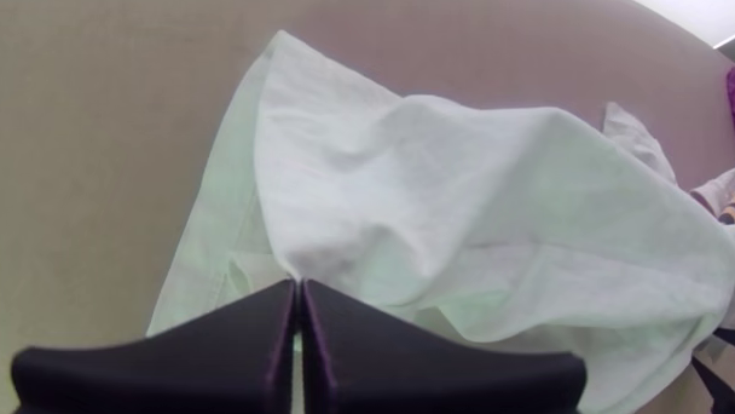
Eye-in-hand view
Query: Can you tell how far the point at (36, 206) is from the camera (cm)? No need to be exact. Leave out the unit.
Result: 19
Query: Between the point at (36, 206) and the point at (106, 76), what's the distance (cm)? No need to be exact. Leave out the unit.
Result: 9
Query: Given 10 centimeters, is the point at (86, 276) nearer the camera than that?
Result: no
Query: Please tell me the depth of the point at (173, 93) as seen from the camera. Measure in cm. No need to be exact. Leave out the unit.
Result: 22
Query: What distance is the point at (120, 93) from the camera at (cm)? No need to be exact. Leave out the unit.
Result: 21
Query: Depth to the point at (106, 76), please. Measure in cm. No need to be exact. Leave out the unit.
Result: 21
